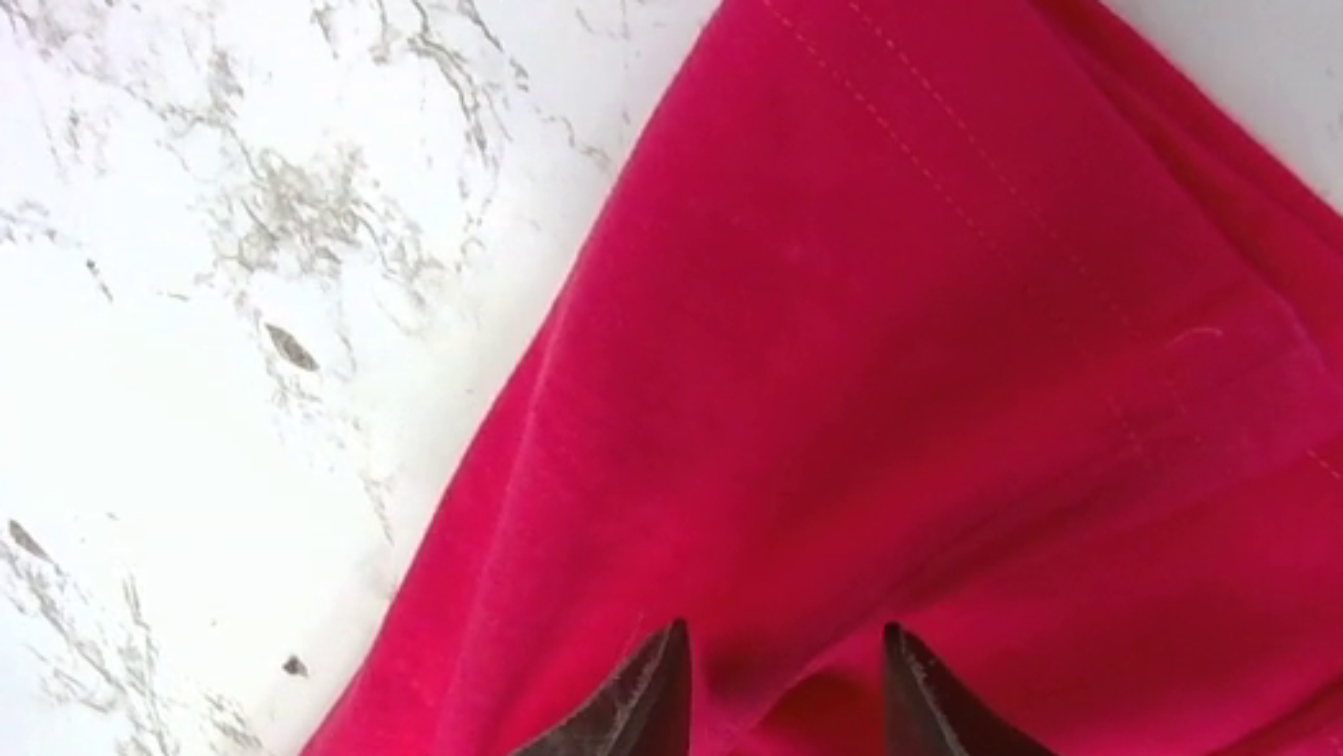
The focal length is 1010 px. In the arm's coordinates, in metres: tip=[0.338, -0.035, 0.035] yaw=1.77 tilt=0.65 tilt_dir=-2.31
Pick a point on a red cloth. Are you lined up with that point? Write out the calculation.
Red cloth: pixel (1008, 362)
Where the gripper would land if it went straight down: (824, 612)
Gap right in the image ≈ 0.026 m
Gap up in the image ≈ 0.043 m
Image right, in the arm's axes = (cos(yaw), sin(yaw)) = (cos(1.77), sin(1.77)) = (-0.198, 0.980)
Image up, in the arm's axes = (-sin(yaw), cos(yaw)) = (-0.980, -0.198)
Move = gap right · image right + gap up · image up = 0.026 · (-0.198, 0.980) + 0.043 · (-0.980, -0.198) = (-0.047, 0.017) m
Target = tip + move = (0.338, -0.035) + (-0.047, 0.017) = (0.291, -0.018) m
Distance to move = √((-0.047)² + 0.017²) = 0.050 m
Lined up (within 0.02 m)? 0.050 ≥ 0.02, so no
